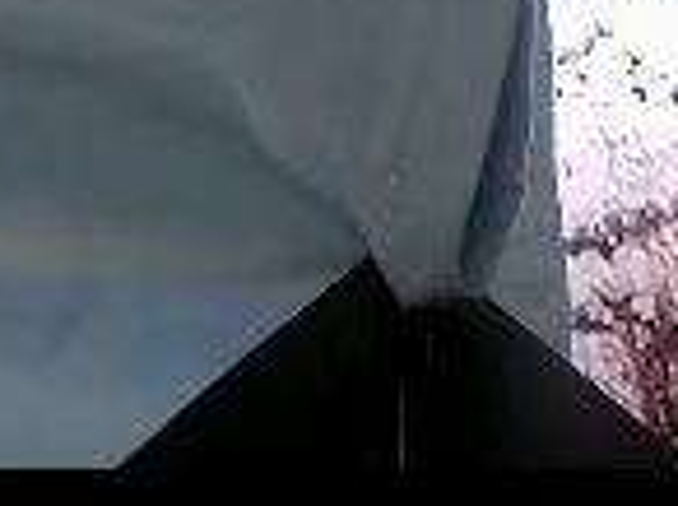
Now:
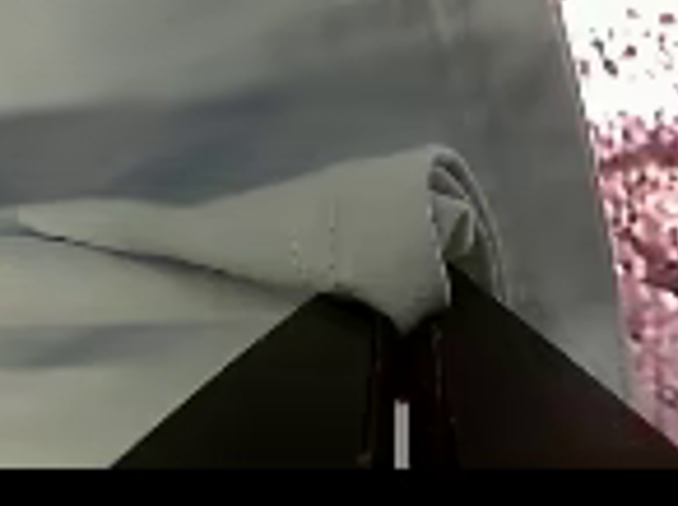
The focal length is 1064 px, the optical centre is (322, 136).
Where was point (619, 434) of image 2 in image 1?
on the gripper
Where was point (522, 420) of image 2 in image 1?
on the gripper
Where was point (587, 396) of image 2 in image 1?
on the gripper
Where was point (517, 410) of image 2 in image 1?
on the gripper
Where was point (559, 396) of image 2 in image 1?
on the gripper
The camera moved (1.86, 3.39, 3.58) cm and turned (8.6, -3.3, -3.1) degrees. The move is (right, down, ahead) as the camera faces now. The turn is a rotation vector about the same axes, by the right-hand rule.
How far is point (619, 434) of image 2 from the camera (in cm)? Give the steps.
In image 1: it moves with the camera, so can't triangulate
Depth ≈ 10.4 cm
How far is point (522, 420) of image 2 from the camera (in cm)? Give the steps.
In image 1: it moves with the camera, so can't triangulate
Depth ≈ 10.7 cm
